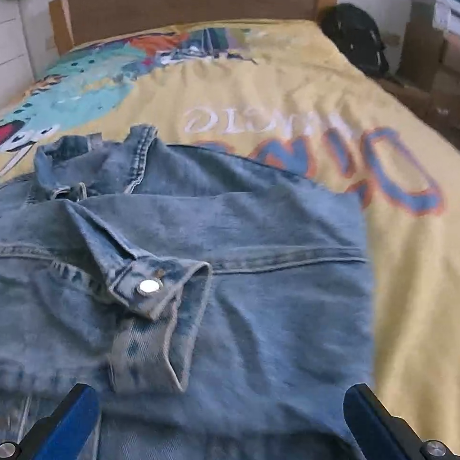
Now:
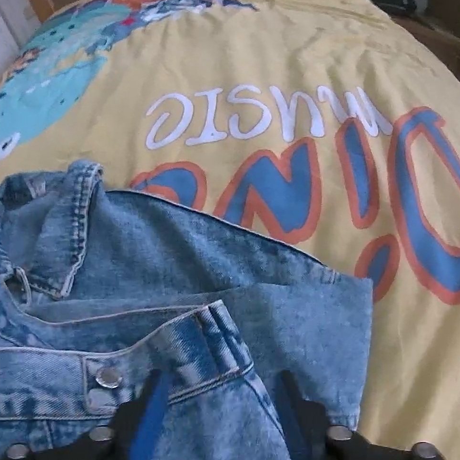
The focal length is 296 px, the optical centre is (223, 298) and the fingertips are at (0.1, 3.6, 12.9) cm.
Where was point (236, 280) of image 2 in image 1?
[266, 188]
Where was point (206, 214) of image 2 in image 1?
[241, 157]
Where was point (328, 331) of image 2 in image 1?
[336, 210]
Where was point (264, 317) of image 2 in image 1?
[292, 197]
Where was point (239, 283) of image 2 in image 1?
[269, 188]
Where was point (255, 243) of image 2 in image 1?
[278, 172]
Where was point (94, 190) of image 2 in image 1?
[154, 141]
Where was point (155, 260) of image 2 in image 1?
[204, 180]
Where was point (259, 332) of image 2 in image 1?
[289, 205]
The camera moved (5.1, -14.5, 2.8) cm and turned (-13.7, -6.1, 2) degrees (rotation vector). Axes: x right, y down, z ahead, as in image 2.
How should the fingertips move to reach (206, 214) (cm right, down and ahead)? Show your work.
In image 1: (241, 157)
Lens distortion: too large to triangulate
Depth ≈ 20.0 cm
Right of the camera ≈ -1.2 cm
Down from the camera ≈ -5.9 cm
From the fingertips = (right, down, depth) - fingertips = (-1.2, -5.9, 20.0) - (0.1, 3.6, 12.9) = (-1.3, -9.5, 7.1) cm
If I closed now, would that point be between the fingertips? no
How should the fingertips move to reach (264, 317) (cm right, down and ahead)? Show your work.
In image 1: (292, 197)
Lens distortion: small
With the camera's turn undone = (292, 197) rotated by (13.7, 6.1, -2) degrees = (332, 100)
Shift in y = 100 - 317 = -217 px
Pixels from centre = 100 - 298 = -198 px
Depth = (focal length * move down - pixels from centre * move ahead) / shift = (296 * (-14.5) - (-198) * 2.8) / (-217) = (-4292 - (-554.4)) / (-217) = -3737.6 / (-217) = 17.2 cm
Right of the camera = (x - centre x) * depth / focal length = (264 - 223) * 17.2 / 296 = 2.4 cm
Down from the camera = (y - centre y) * depth / focal length = (317 - 298) * 17.2 / 296 = 1.1 cm
From the fingertips = (right, down, depth) - fingertips = (2.4, 1.1, 17.2) - (0.1, 3.6, 12.9) = (2.3, -2.5, 4.3) cm
If I closed now, would that point be between the fingertips? no
